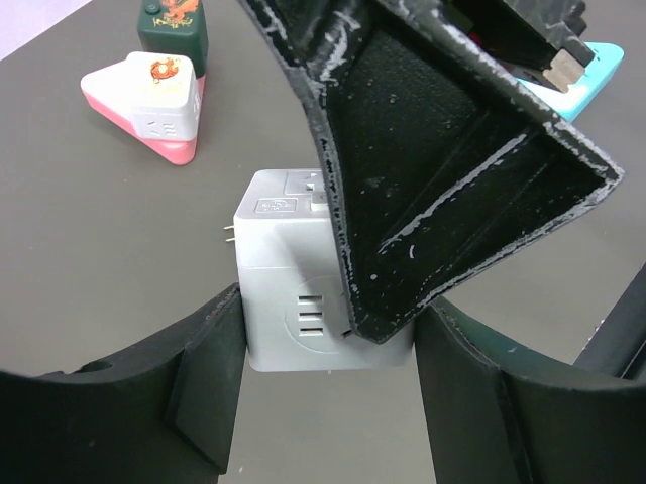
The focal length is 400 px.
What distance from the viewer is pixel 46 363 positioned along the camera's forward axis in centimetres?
34.6

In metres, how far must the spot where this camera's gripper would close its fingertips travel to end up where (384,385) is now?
0.205

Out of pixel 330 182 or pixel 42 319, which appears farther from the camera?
pixel 42 319

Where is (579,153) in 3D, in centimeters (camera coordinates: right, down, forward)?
(4.9, -1.7, 7.5)

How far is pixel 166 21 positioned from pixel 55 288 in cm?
27.5

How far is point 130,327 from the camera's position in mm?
354

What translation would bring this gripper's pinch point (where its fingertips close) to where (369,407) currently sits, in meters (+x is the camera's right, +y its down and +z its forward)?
(0.033, 0.115, 0.168)

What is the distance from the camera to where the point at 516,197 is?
0.085m

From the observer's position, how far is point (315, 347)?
0.132m

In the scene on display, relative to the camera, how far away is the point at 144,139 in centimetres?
39.0

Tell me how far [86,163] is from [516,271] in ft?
1.481

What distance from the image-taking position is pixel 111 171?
0.418 meters

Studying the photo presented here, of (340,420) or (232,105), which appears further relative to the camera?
(232,105)

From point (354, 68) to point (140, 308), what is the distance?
352 mm

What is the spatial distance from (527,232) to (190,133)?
35.6 cm

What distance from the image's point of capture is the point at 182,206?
0.397 meters

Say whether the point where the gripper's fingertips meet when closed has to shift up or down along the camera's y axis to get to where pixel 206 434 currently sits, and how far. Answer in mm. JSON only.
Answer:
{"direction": "down", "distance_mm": 29}

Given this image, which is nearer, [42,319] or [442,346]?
[442,346]

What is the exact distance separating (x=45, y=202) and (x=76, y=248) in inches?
2.78

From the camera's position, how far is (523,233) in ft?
0.293

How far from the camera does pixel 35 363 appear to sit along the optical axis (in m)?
0.347

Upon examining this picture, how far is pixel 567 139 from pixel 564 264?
327mm

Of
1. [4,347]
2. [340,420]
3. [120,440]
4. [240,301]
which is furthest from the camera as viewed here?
[4,347]

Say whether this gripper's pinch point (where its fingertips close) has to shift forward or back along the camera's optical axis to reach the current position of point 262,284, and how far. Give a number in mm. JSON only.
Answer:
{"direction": "back", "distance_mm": 27}

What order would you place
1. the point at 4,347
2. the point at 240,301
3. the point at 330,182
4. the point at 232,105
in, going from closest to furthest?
the point at 330,182, the point at 240,301, the point at 4,347, the point at 232,105

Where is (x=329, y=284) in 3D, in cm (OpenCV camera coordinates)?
(0.0, 1.3, 12.2)

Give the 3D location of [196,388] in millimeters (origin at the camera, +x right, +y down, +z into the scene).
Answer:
(-31, 34, 92)
